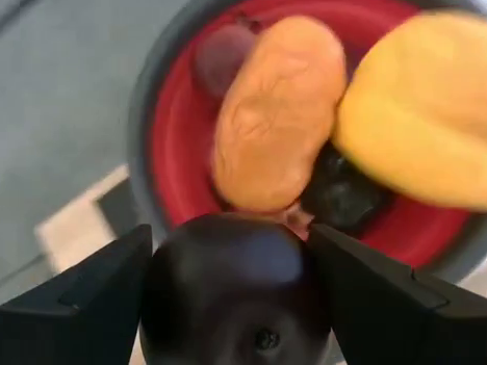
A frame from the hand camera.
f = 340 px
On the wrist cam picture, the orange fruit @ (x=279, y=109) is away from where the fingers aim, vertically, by 3.5 centimeters up.
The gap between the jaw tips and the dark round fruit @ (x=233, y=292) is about 2.9 centimeters.
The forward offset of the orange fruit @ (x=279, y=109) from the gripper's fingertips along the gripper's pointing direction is 5.2 centimeters.
